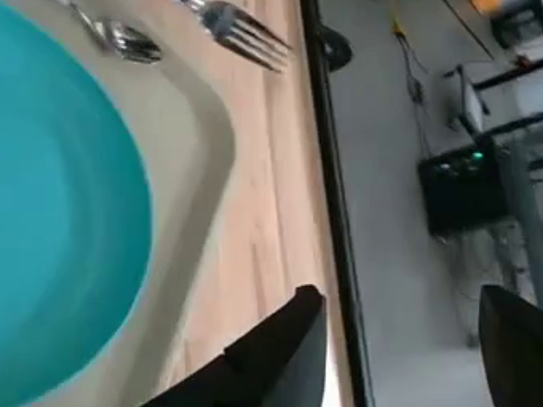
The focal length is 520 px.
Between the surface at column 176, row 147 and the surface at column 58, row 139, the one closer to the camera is the surface at column 58, row 139.
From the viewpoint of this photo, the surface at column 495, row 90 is 4.23 metres away.
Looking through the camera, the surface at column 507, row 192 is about 2.65 metres away.
